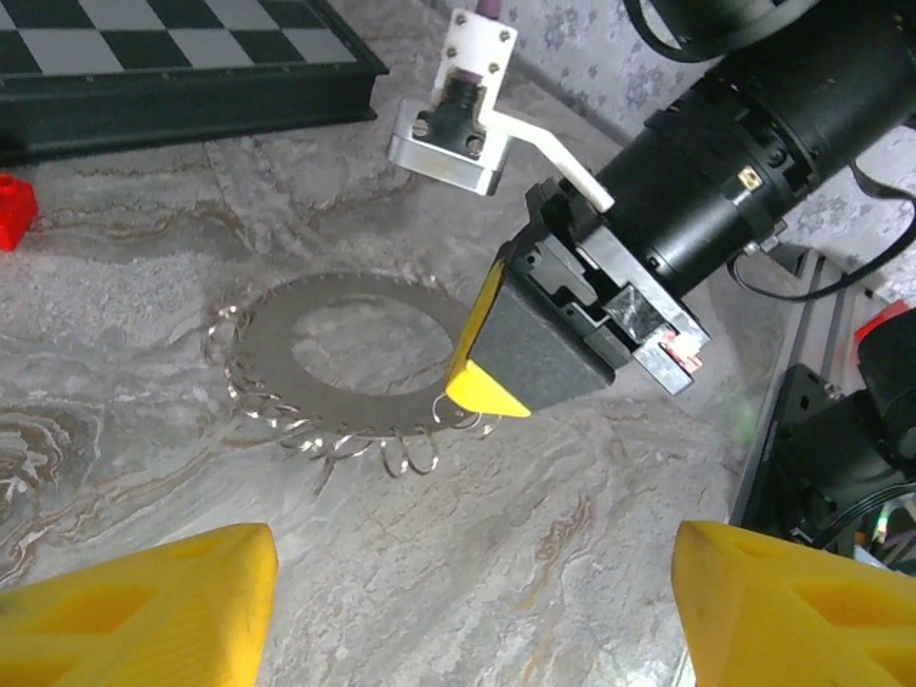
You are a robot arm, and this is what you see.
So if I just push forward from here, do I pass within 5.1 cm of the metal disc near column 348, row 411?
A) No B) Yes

A)

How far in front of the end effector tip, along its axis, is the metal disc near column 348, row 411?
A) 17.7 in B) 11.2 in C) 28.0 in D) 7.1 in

D)

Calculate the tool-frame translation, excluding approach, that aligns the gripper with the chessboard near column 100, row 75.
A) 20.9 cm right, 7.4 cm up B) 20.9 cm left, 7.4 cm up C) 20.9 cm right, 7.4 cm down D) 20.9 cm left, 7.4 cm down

B)

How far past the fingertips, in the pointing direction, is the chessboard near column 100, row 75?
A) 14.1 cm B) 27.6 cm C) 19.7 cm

B)

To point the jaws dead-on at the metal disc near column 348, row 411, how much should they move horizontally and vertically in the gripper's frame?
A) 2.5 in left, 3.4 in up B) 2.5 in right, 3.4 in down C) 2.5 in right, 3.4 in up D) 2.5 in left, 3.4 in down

D)

